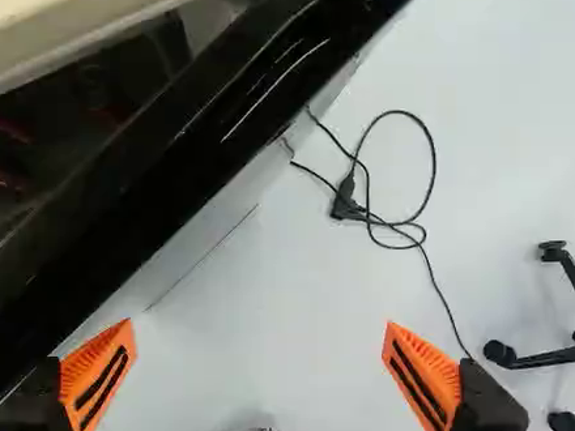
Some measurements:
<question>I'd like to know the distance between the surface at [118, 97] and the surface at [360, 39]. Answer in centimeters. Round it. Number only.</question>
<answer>41</answer>
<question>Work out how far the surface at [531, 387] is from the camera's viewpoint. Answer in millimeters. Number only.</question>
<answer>1061</answer>
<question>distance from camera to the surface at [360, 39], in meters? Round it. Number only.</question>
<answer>0.16</answer>
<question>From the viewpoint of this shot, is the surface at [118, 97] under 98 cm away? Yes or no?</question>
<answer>Yes</answer>
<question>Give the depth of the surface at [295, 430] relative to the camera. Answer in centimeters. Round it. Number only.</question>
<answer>88</answer>
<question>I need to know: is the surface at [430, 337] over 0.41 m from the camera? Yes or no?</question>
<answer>Yes</answer>
